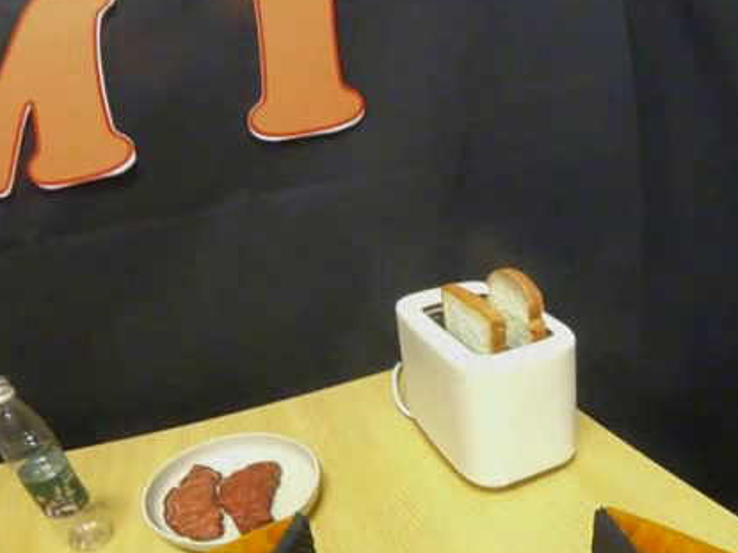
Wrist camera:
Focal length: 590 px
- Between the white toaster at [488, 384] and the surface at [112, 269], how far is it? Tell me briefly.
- Roughly 559 mm in a straight line.
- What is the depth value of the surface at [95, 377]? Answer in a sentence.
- Its depth is about 795 mm.
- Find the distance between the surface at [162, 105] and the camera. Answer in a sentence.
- I'd estimate 718 mm.
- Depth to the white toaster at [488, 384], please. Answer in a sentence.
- I'd estimate 481 mm.
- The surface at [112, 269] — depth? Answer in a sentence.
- The depth is 762 mm.
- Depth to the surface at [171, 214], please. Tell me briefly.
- 766 mm, roughly.
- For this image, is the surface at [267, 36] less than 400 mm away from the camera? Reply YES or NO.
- NO
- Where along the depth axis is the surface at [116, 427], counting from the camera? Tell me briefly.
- Roughly 824 mm.
